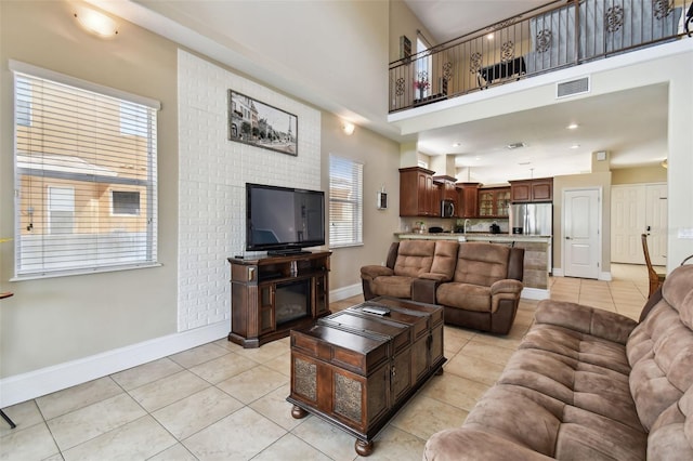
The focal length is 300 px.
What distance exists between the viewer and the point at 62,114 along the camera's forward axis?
2.35 metres

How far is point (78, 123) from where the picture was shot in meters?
2.42

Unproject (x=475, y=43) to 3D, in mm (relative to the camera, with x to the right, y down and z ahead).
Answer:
(3468, -5007, 8062)

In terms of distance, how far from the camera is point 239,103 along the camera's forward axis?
11.5ft

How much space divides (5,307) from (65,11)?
7.47ft

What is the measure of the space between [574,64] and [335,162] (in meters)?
3.54

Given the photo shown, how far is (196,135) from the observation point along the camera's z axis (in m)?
3.13

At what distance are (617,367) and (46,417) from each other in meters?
3.53

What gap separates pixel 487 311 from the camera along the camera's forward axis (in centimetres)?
338

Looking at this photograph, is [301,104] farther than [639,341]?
Yes

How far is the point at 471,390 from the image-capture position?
230 centimetres

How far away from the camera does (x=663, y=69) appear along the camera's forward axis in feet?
11.5

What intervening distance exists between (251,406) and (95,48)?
3.12 metres

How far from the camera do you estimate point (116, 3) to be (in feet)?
8.00

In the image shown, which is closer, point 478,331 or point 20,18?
point 20,18

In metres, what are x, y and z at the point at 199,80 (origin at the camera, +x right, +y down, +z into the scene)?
(-1.54, -1.57, 3.15)

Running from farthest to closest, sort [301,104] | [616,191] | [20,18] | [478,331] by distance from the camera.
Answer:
[616,191] → [301,104] → [478,331] → [20,18]

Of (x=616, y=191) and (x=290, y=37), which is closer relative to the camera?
(x=290, y=37)

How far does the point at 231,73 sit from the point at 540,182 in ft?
25.2

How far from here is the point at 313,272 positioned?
3.81 meters

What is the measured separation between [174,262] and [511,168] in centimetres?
943

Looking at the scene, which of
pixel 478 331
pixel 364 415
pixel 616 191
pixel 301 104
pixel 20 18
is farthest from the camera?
pixel 616 191

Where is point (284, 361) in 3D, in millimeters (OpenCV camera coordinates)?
(-577, 1220, 2789)
